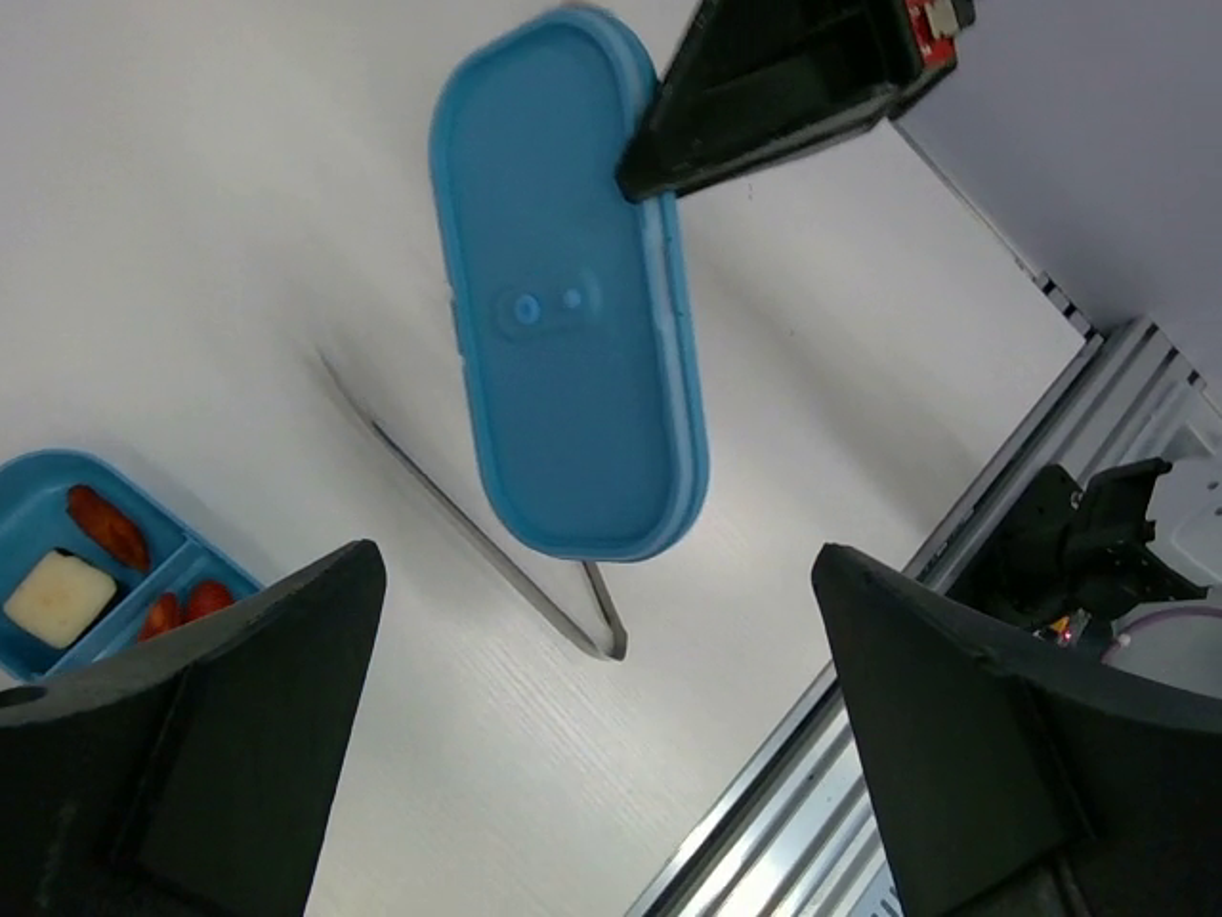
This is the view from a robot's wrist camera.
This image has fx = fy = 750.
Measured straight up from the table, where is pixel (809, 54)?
Its height is 32.4 cm.
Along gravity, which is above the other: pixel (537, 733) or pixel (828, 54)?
It's pixel (828, 54).
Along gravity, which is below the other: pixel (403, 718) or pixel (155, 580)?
Pixel (403, 718) is lower.
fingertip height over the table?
I'd estimate 33.3 cm.
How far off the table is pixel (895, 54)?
It's 34.0 cm up.
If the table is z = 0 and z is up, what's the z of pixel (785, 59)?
It's 32.1 cm up.
